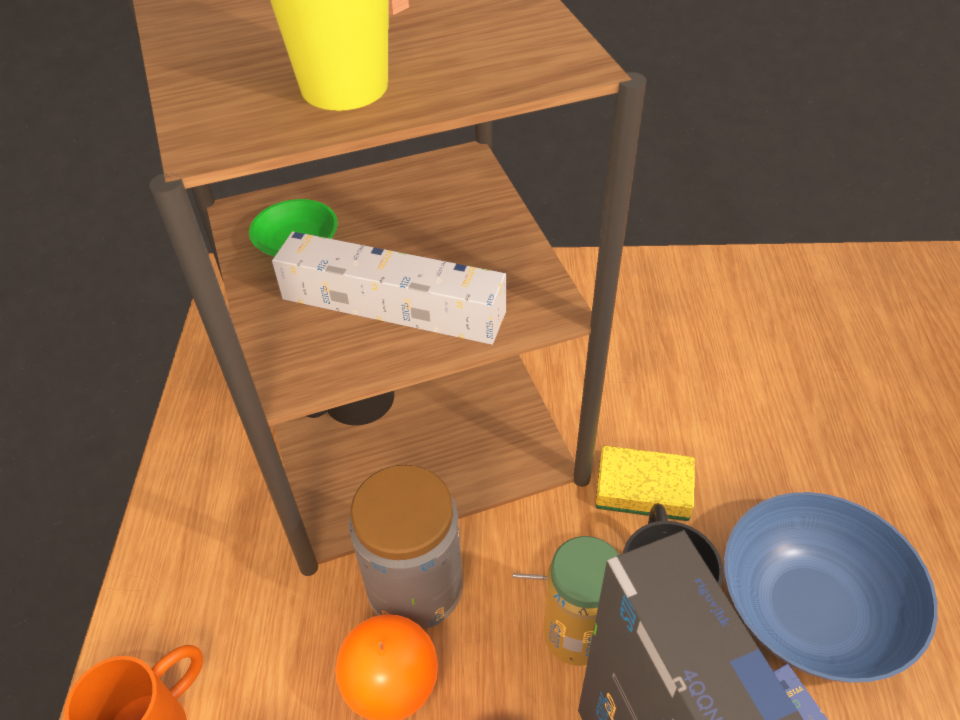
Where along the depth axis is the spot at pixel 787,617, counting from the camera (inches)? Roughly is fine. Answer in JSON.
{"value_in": 30}
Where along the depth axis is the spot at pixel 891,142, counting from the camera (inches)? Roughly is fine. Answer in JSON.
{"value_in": 90}
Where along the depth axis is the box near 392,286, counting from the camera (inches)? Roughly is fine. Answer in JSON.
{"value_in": 26}
